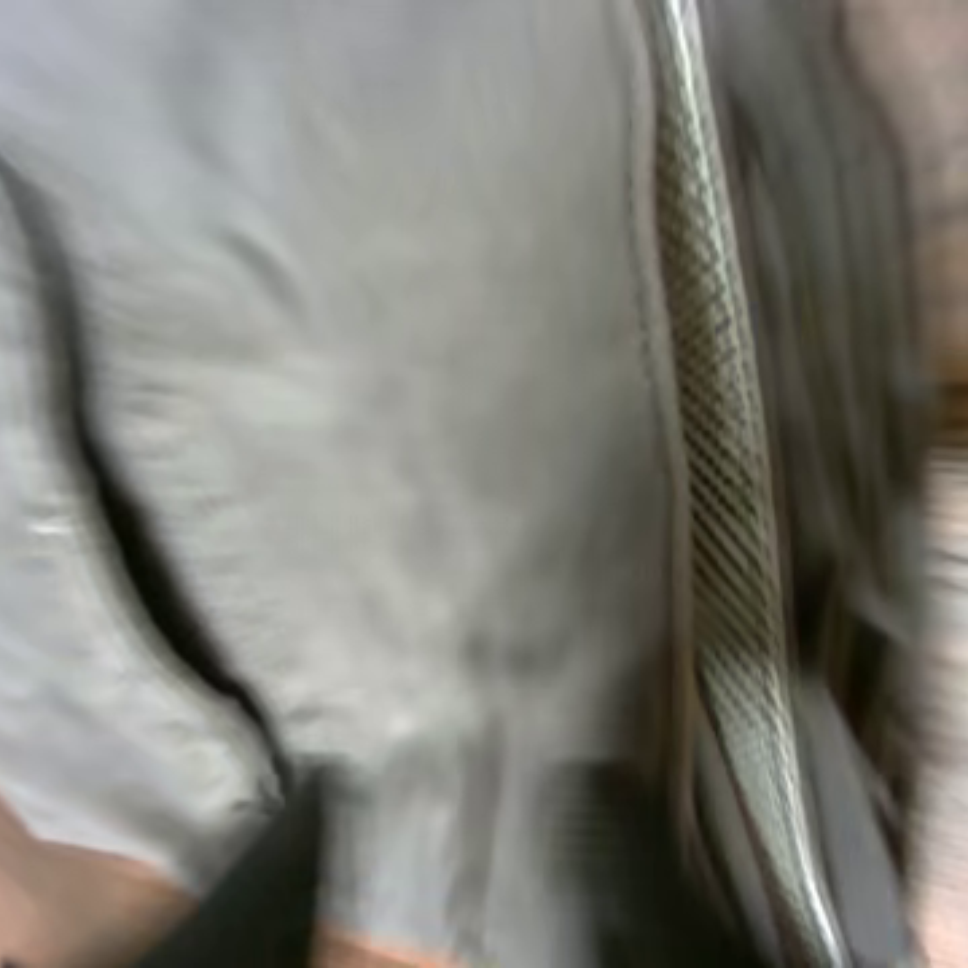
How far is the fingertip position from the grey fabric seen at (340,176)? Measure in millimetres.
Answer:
82
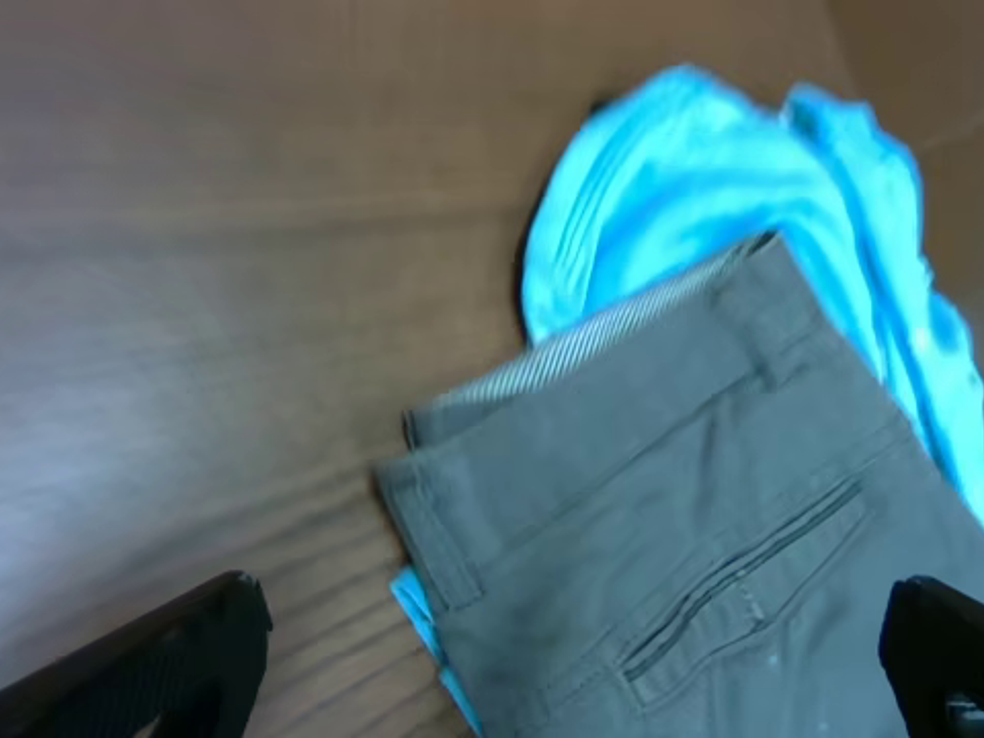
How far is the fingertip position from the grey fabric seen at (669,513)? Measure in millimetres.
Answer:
161
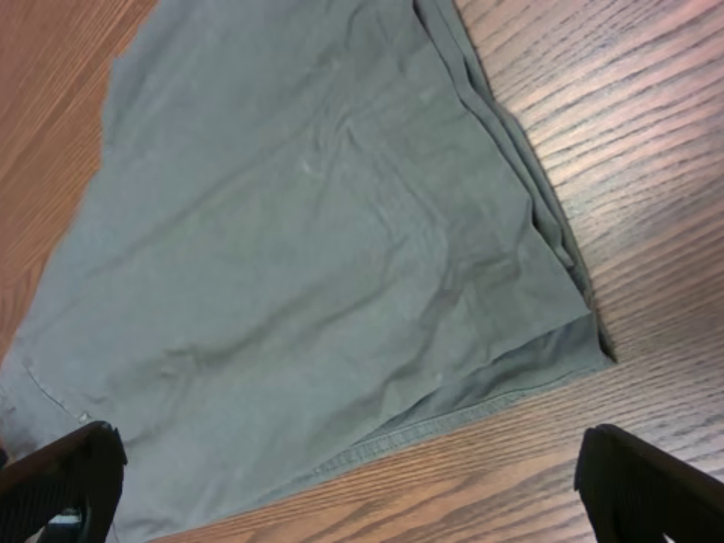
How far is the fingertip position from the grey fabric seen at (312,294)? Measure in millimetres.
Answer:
211
